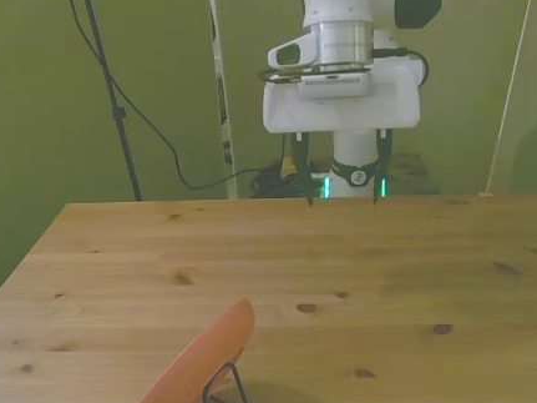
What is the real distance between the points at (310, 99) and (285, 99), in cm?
3.2
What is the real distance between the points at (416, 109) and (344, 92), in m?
0.091
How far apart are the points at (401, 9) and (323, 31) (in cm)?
13.0
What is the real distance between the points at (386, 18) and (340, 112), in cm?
14.9
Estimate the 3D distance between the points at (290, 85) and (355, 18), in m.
0.112
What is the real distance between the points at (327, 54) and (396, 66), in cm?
8.6
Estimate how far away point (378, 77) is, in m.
0.591
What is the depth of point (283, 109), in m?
0.627
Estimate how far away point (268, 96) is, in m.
0.622
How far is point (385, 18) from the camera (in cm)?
64.0
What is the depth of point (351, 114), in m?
0.610
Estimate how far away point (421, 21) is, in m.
0.640
